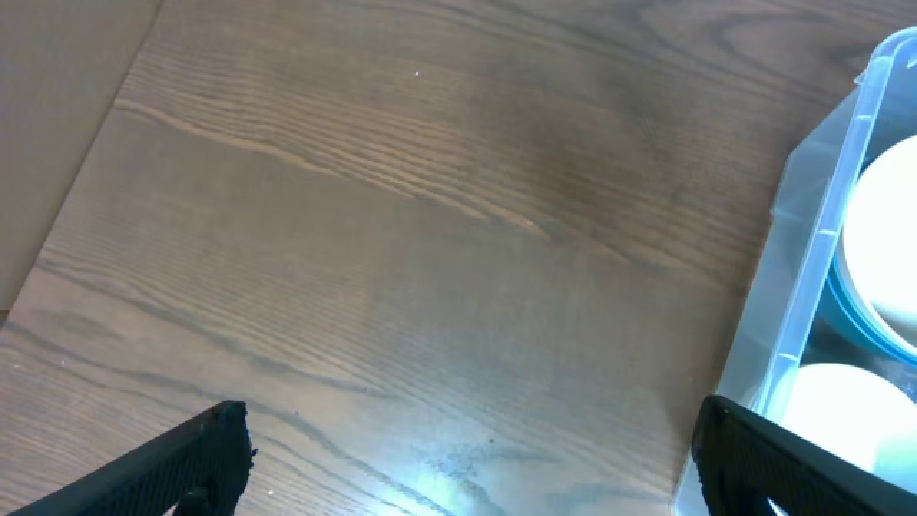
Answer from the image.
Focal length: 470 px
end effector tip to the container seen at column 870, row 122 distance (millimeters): 328
